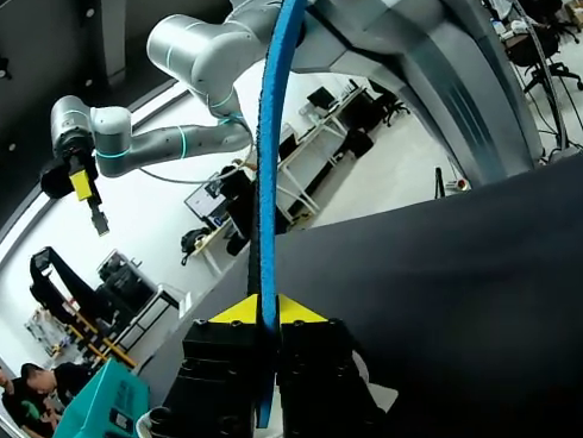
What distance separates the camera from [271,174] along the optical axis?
9.1 centimetres

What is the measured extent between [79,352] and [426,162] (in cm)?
408.7

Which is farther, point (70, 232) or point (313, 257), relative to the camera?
point (70, 232)

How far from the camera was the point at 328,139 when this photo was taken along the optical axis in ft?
13.588

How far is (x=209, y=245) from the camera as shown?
8.398 feet

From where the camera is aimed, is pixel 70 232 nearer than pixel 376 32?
No

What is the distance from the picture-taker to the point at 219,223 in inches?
110.29

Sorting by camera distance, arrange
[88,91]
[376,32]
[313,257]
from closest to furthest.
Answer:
1. [376,32]
2. [313,257]
3. [88,91]

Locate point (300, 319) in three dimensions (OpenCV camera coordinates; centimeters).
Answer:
(0.4, 4.0, 9.4)

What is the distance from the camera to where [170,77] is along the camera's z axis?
268.8 centimetres

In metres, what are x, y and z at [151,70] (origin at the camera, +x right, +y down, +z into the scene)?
(-1.850, -1.976, 2.555)

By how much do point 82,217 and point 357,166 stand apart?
368.4 centimetres

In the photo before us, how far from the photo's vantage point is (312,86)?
13.724 ft

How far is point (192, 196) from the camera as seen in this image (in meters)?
2.961

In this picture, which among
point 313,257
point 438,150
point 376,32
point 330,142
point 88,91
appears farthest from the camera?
point 330,142

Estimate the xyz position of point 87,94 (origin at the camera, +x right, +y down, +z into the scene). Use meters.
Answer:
(-2.565, -1.543, 2.099)

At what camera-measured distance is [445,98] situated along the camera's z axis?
1.451 feet

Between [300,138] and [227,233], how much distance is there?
190.1 centimetres

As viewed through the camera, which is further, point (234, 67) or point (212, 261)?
point (212, 261)

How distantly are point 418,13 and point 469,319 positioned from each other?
48.6cm

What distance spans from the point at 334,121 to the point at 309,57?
362.7cm

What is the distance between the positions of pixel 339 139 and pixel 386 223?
4066 millimetres

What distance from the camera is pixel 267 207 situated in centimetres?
9.3
